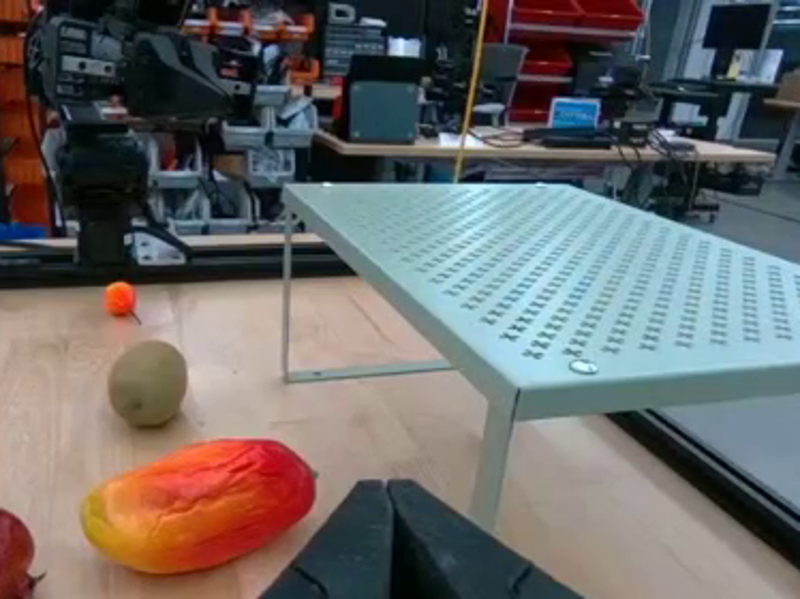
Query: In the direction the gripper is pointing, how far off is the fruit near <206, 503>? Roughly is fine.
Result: 20 centimetres
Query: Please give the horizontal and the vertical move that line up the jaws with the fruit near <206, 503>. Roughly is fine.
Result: Left: 7 centimetres, down: 12 centimetres
